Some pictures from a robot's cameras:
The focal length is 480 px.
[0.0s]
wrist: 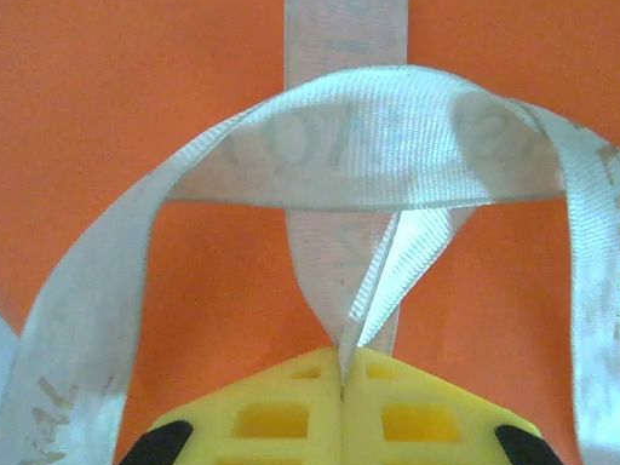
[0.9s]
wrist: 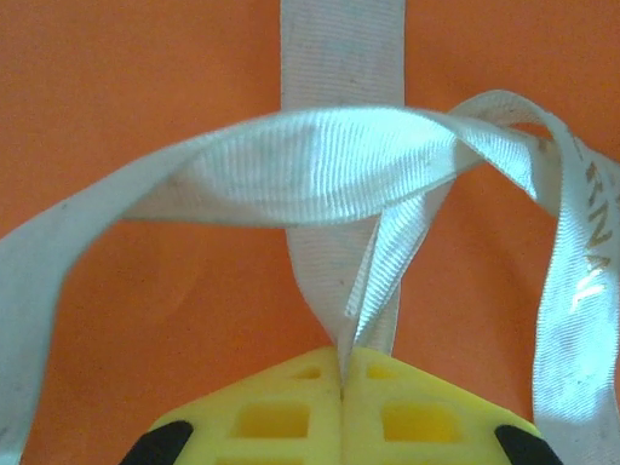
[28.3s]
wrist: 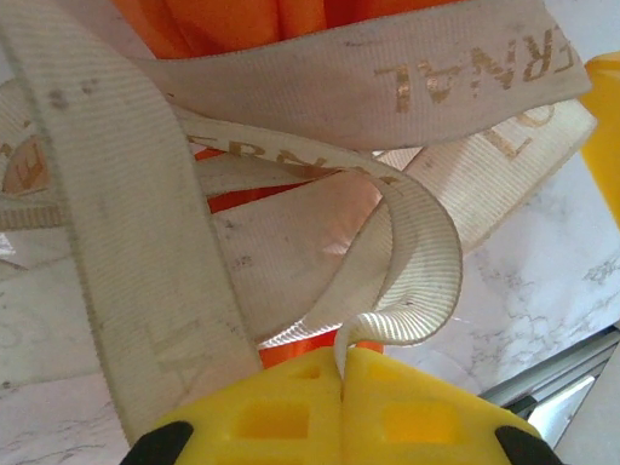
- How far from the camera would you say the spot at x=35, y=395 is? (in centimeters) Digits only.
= 15.8
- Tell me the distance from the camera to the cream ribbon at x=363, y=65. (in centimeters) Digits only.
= 8.1
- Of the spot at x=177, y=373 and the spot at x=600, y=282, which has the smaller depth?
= spot at x=177, y=373
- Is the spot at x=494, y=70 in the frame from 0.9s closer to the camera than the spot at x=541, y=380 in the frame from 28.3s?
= yes
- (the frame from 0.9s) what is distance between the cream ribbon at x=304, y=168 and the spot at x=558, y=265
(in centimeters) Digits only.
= 6.0
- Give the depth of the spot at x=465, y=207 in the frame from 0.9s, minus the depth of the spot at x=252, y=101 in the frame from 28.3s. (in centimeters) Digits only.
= 2.2
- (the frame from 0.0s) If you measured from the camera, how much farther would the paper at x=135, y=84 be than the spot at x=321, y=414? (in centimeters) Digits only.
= 3.6
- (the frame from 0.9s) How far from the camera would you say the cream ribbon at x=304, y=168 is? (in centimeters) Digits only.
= 8.3
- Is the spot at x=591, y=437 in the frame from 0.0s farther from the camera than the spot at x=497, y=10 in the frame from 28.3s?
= yes
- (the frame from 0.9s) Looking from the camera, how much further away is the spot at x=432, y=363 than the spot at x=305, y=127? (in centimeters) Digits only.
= 2.8
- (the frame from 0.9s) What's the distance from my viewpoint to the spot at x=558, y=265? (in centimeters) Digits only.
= 9.9
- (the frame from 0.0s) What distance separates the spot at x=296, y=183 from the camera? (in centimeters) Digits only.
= 9.1
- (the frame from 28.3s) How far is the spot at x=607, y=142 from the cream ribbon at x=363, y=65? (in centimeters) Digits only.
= 6.6
